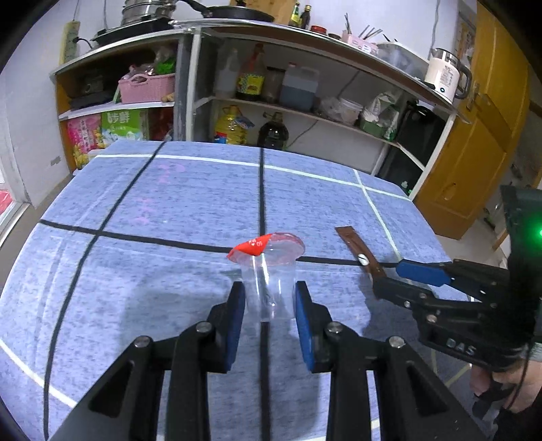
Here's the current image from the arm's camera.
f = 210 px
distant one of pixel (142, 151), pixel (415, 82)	pixel (415, 82)
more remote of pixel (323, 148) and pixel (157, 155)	pixel (323, 148)
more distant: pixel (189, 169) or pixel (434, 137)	pixel (434, 137)
